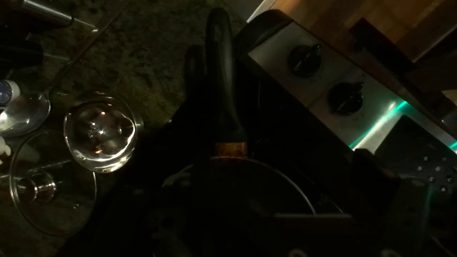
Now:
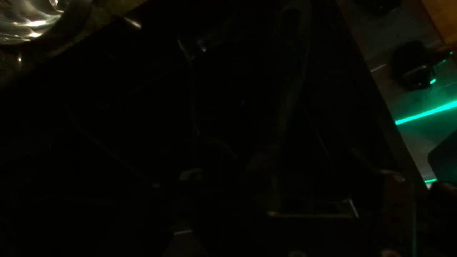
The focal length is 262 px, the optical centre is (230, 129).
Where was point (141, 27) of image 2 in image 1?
[173, 131]
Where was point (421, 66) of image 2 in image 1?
[345, 101]
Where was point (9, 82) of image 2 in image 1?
[111, 186]
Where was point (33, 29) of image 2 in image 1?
[120, 157]
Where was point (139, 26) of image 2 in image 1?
[172, 131]
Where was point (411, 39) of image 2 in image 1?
[337, 82]
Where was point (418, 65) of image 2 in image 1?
[343, 101]
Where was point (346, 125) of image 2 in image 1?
[312, 151]
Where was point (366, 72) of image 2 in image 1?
[312, 117]
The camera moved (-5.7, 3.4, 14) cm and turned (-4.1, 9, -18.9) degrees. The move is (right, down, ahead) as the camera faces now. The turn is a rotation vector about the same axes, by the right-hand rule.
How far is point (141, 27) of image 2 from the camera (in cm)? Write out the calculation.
Same point in image 1: (173, 131)
Lens distortion: small
Without the rotation = (173, 131) rotated by (4.1, -9, 18.9) degrees = (134, 86)
Shift in y = 86 − 27 = 59 px
Pixels from centre = 86 − 129 = -43 px
Depth = (focal length × move down − pixels from centre × move ahead) ÷ shift = (262 × 3.4 − (-43) × 14) ÷ 59 = (890.8 − (-602)) ÷ 59 = 1492.8 ÷ 59 = 25.3 cm
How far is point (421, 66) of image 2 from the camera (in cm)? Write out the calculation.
Same point in image 1: (345, 101)
Lens distortion: small
Without the rotation = (345, 101) rotated by (4.1, -9, 18.9) degrees = (305, 115)
Shift in x = 305 − 421 = -116 px
Pixels from centre = 305 − 230 = 75 px
Depth = (focal length × move right − pixels from centre × move ahead) ÷ shift = (262 × (-5.7) − 75 × 14) ÷ (-116) = (-1493.4 − 1050) ÷ (-116) = -2543.4 ÷ (-116) = 21.9 cm
